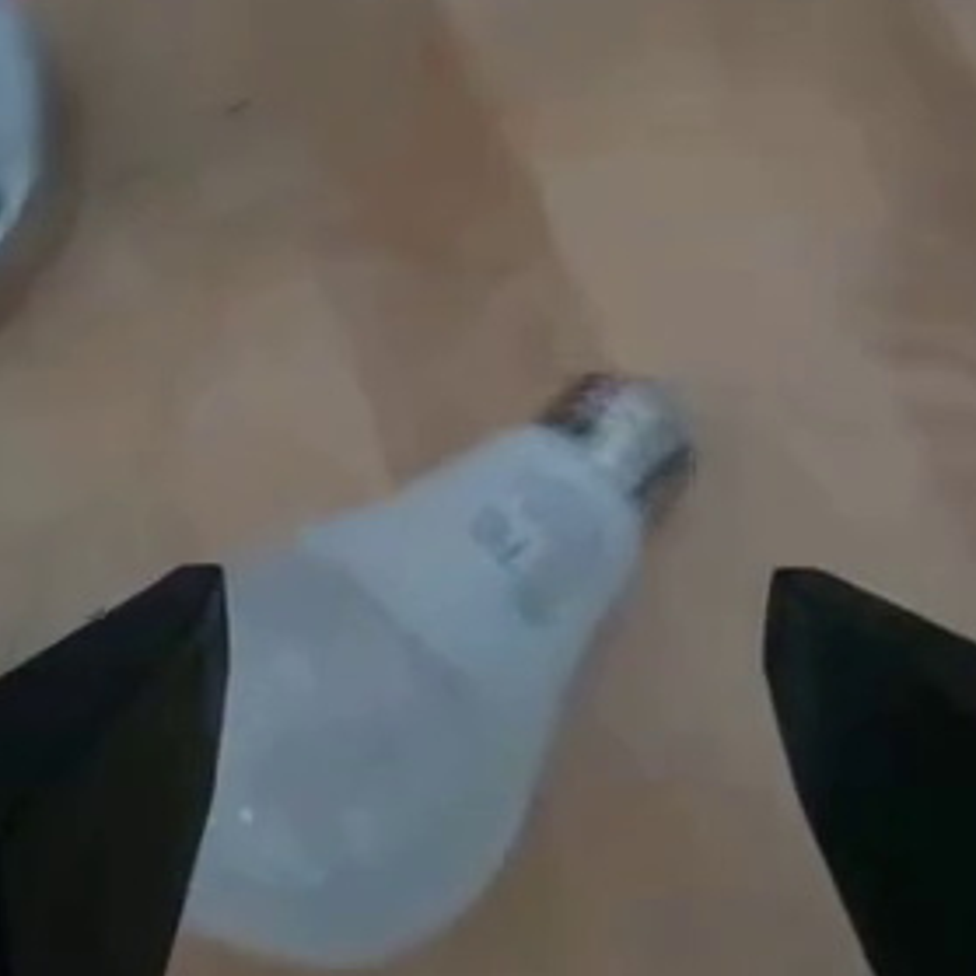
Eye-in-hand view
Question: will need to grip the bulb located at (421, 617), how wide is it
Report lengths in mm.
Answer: That'd be about 49 millimetres.

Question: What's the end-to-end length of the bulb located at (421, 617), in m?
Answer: It's 0.077 metres long.

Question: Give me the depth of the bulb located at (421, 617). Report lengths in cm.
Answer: That's 15.1 centimetres.

